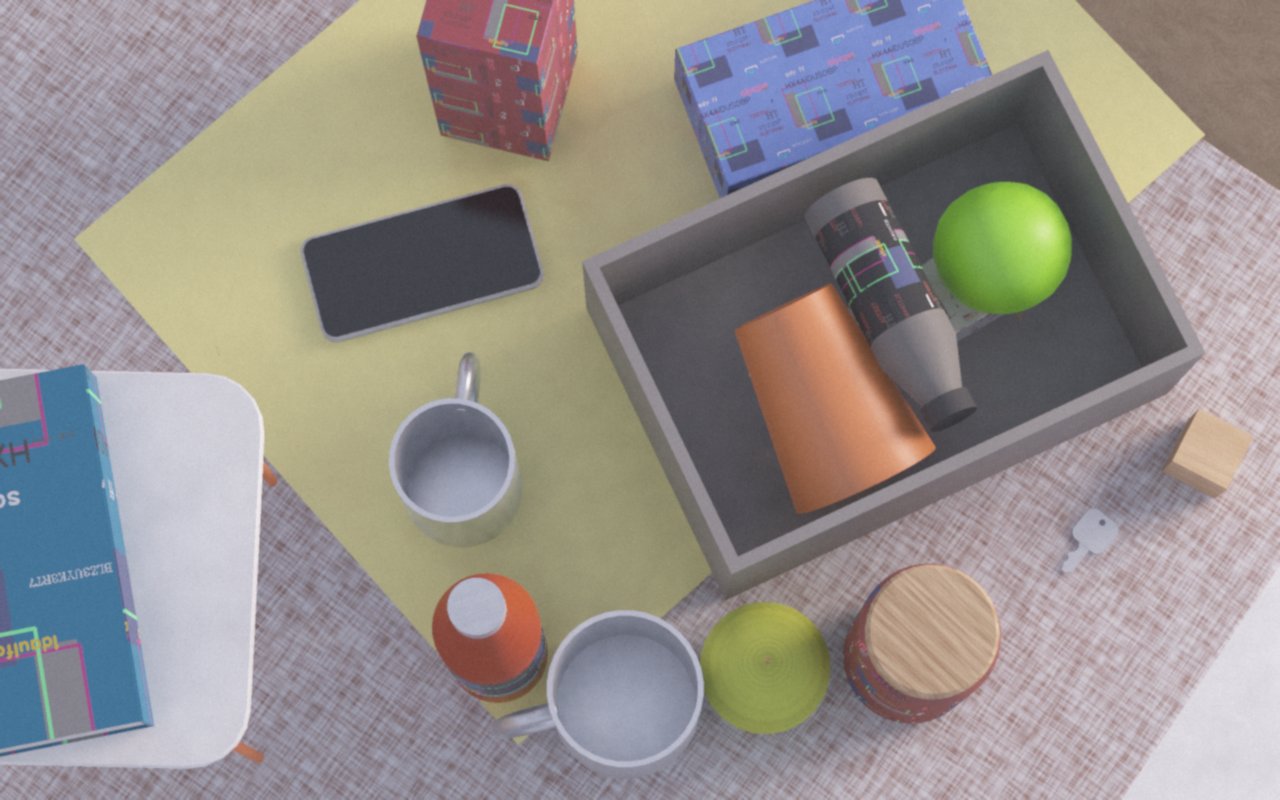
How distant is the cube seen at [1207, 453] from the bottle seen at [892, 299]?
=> 0.2 m
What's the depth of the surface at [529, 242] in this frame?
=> 1.7 m
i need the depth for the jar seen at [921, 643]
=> 1.6 m
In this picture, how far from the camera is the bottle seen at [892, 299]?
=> 1.6 m
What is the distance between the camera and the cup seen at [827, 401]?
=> 1.6 m
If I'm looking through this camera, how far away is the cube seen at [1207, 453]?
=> 1.7 m
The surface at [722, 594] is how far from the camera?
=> 1.7 m
